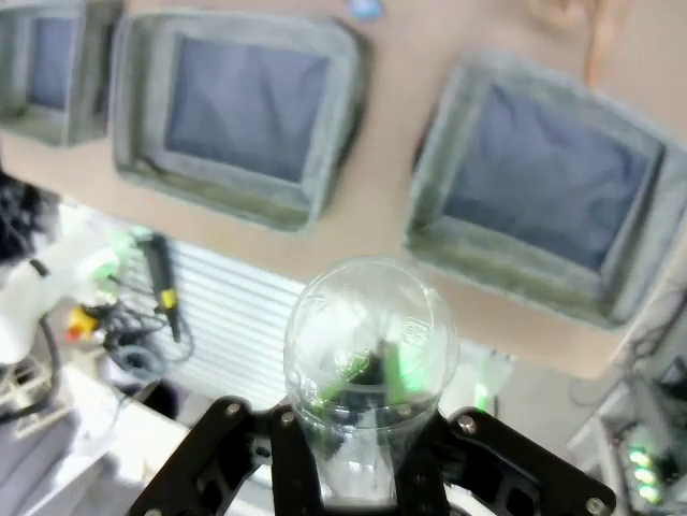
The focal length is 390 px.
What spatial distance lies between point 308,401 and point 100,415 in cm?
120.5

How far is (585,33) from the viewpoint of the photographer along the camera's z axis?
30.7 cm

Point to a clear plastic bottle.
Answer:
[370, 312]

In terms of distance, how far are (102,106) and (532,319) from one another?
2.203ft

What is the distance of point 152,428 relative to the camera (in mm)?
925

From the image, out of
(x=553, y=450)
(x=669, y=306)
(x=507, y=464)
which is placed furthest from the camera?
(x=553, y=450)

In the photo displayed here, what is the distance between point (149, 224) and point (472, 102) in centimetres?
48.2

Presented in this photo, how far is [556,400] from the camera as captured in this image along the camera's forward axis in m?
1.584

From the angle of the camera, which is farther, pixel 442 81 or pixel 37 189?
pixel 37 189

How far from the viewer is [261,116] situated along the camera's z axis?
0.438m

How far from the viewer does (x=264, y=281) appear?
0.730 metres

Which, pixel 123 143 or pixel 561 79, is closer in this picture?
pixel 561 79

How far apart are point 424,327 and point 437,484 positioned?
42mm

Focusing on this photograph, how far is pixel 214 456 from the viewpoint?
0.302 ft

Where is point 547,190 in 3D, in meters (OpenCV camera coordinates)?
(0.229, -0.085, 0.391)

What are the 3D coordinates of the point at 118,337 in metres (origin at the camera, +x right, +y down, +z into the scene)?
(-0.585, 0.183, 0.910)

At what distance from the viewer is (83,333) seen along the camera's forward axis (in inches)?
35.67

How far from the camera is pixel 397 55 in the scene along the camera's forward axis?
0.375 meters
